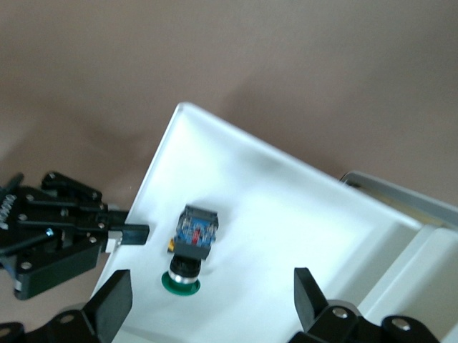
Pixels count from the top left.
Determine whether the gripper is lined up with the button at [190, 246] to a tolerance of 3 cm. no
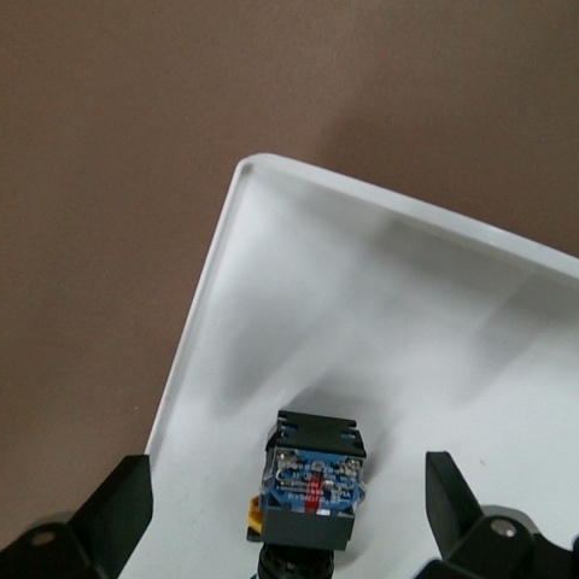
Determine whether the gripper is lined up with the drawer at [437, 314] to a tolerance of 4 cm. no
